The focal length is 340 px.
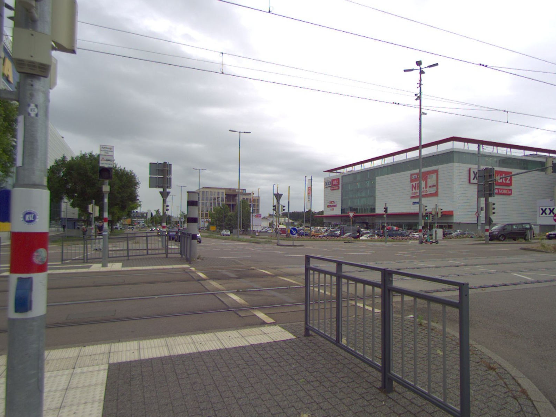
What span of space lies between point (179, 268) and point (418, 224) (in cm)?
2371

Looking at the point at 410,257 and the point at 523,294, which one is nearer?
the point at 523,294

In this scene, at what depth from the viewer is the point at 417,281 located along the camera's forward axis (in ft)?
26.3

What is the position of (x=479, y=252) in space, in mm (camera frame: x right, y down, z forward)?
(8918, 1860, 15671)

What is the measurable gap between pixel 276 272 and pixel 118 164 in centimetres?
4156

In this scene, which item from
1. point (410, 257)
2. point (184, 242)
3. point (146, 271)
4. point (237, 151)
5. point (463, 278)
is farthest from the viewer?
point (237, 151)

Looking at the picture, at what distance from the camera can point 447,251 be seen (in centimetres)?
1569

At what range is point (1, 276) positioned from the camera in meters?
8.10

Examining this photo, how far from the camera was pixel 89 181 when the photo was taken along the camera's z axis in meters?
41.3

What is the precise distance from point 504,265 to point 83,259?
573 inches

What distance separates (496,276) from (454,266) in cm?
176

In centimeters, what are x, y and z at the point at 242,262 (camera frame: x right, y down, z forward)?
(-122, 172, 1138)

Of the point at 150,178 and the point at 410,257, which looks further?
the point at 150,178

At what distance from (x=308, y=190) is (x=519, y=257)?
156 feet

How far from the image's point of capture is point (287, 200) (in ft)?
222

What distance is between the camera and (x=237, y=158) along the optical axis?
3953cm

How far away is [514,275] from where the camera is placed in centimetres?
898

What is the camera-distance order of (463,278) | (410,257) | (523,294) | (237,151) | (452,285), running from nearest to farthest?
1. (523,294)
2. (452,285)
3. (463,278)
4. (410,257)
5. (237,151)

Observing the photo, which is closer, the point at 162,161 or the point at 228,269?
the point at 228,269

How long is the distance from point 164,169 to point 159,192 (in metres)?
1.79

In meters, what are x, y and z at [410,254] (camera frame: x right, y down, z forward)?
(5.44, 1.82, 14.35)

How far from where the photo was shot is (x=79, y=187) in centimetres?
4132

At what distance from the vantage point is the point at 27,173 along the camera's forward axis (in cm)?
4421
